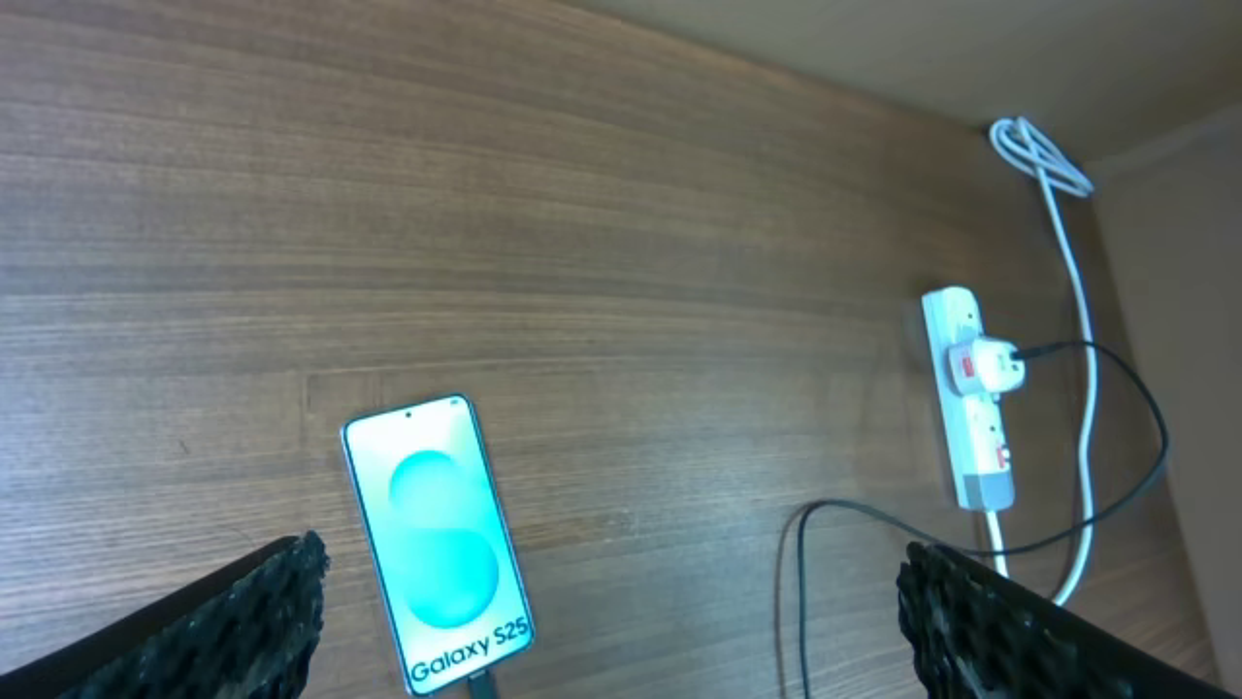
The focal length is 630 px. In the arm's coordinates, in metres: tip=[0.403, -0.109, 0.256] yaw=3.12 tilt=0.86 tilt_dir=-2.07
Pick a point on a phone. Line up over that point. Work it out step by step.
Phone: at (433, 517)
Spot straight below the gripper: (375, 543)
Error right in the image ≈ 0.028 m
Error up in the image ≈ 0.014 m
Image right, in the arm's axes = (cos(yaw), sin(yaw)) = (cos(3.12), sin(3.12)) = (-1.000, 0.022)
Image up, in the arm's axes = (-sin(yaw), cos(yaw)) = (-0.022, -1.000)
Move = error right · image right + error up · image up = 0.028 · (-1.000, 0.022) + 0.014 · (-0.022, -1.000) = (-0.028, -0.013) m
Goal = tip + move = (0.403, -0.109) + (-0.028, -0.013) = (0.375, -0.122) m
Length of the move = √((-0.028)² + (-0.013)²) = 0.031 m
Lined up before the move (within 0.02 m)? 0.031 ≥ 0.02, so no
